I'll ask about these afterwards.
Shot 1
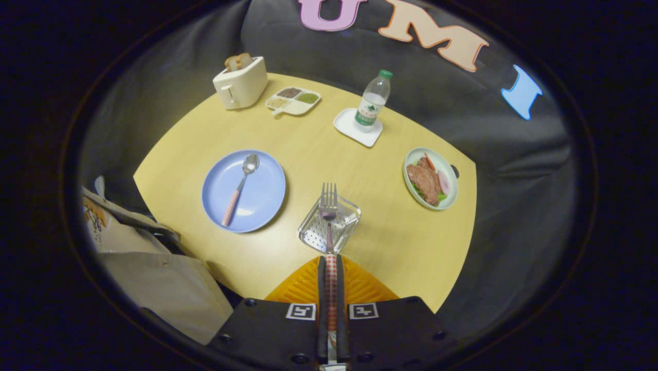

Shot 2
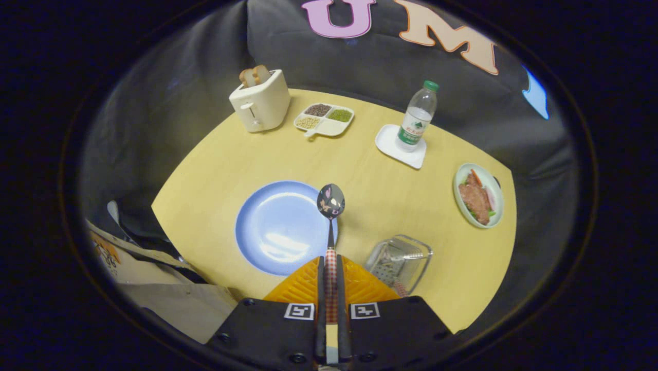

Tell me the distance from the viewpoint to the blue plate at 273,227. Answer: ~12.8 inches
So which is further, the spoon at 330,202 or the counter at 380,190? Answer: The counter
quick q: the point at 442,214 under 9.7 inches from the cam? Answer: Nope
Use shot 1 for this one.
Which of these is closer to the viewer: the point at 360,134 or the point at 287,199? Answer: The point at 287,199
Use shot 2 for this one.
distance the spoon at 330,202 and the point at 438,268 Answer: ~11.2 inches
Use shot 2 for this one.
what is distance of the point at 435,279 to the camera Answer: ~10.1 inches
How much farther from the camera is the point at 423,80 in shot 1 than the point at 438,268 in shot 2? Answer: 4.5 inches
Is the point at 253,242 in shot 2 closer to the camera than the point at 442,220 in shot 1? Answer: Yep
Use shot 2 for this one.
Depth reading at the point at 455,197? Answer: ~13.1 inches
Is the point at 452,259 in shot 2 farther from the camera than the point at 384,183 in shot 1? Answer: Nope
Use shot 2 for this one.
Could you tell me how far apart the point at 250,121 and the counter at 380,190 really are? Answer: ~16.6 inches
